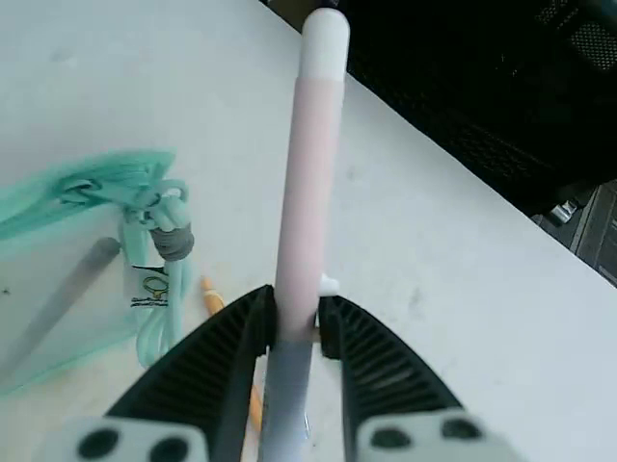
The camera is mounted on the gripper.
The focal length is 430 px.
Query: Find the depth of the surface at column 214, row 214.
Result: 36.4 centimetres
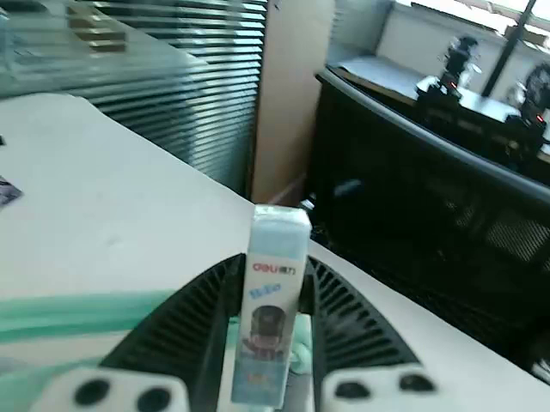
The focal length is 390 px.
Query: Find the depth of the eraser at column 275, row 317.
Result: 12.6 centimetres
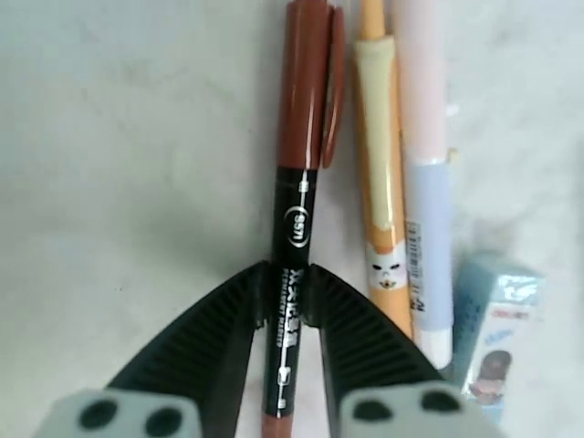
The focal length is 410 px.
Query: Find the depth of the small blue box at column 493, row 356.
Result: 11.5 centimetres
